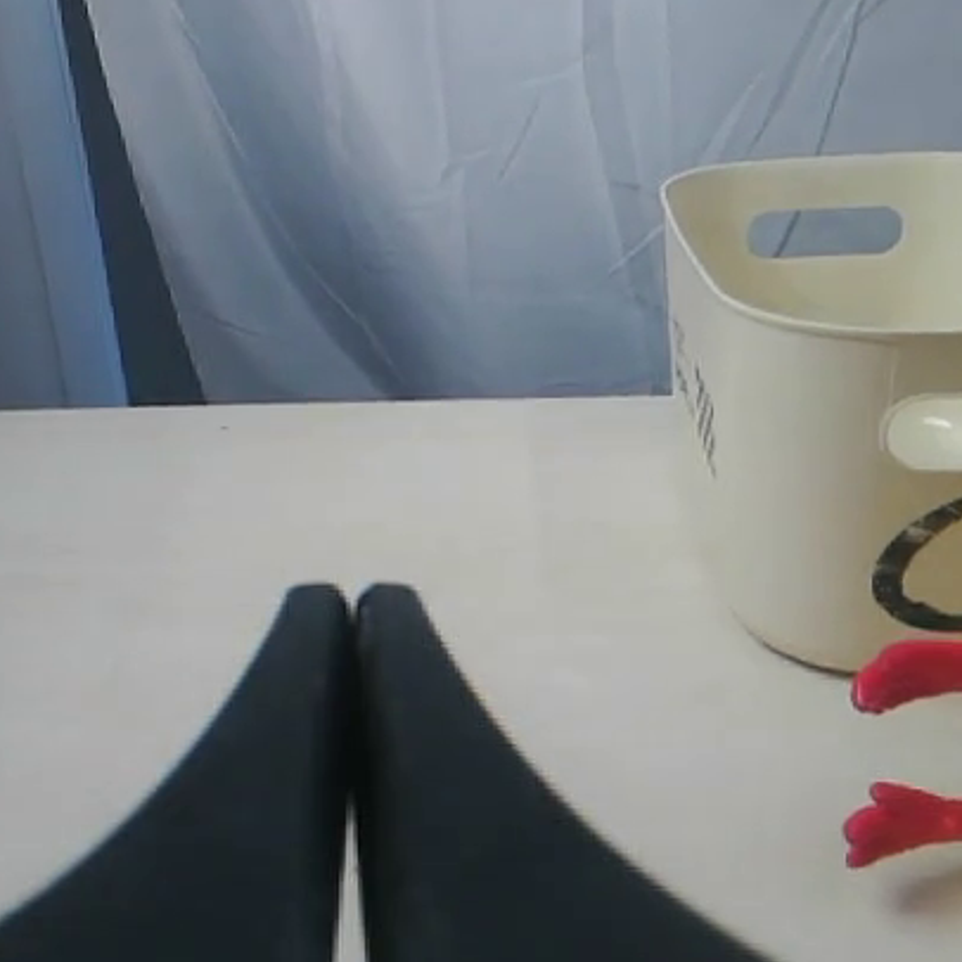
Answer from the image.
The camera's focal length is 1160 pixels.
For the fingers to line up with the yellow rubber chicken @ x=911, y=669, the hand should shift 150 mm to the right.
The up/down offset of the yellow rubber chicken @ x=911, y=669 from the tool axis, in the gripper frame, is 118 mm down.
Moving straight along its axis, the tool tip reaches the level of the yellow rubber chicken @ x=911, y=669 after 165 mm.
